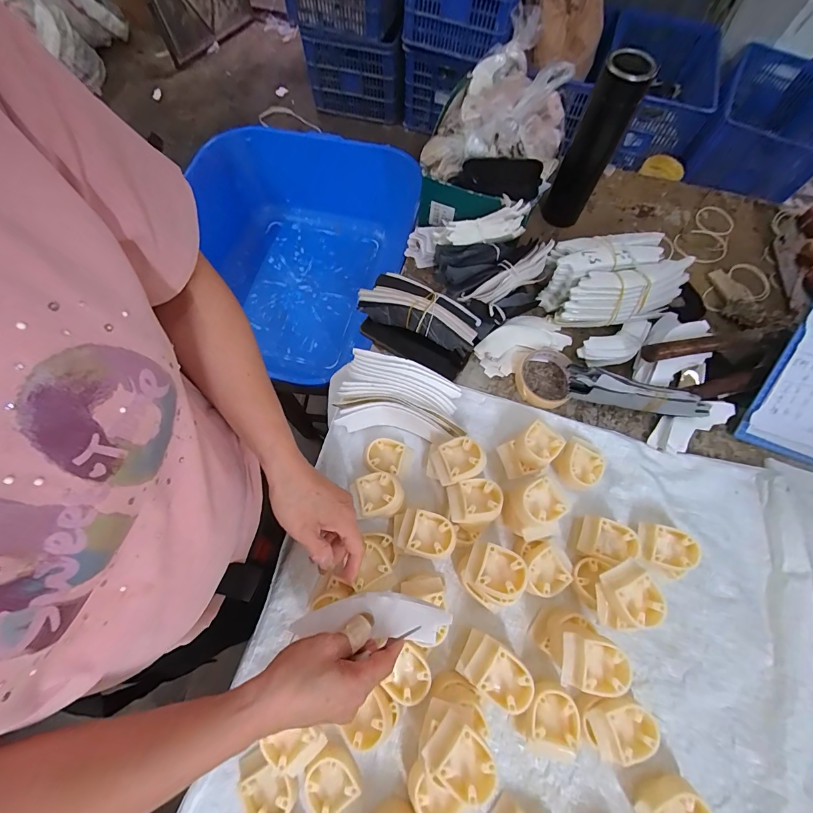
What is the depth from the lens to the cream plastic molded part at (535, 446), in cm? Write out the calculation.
Opposite edges: (506, 476), (563, 437)
Physical size across the view: about 8.8 cm
Apparent size = sqrt((563 - 506)^2 + (476 - 437)^2) = 69 px
Focal length: about 370 px
Distance from the camera = focal length * physical size / apparent size = 370 * 8.8 / 69 = 47.2 cm
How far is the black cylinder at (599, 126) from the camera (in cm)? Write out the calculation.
Opposite edges: (640, 50), (552, 225)
Physical size across the view: about 30.0 cm
Apparent size = sqrt((640 - 552)^2 + (225 - 50)^2) = 196 px
Distance from the camera = focal length * physical size / apparent size = 370 * 30.0 / 196 = 56.6 cm
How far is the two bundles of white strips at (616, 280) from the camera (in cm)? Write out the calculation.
Opposite edges: (541, 291), (688, 278)
Physical size across the view: about 22.7 cm
Apparent size = sqrt((688 - 541)^2 + (291 - 278)^2) = 148 px
Distance from the camera = focal length * physical size / apparent size = 370 * 22.7 / 148 = 56.8 cm
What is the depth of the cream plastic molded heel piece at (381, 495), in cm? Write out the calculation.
Opposite edges: (352, 493), (404, 493)
Physical size across the view: about 6.4 cm
Apparent size = 404 - 352 = 52 px
Distance from the camera = focal length * physical size / apparent size = 370 * 6.4 / 52 = 45.5 cm
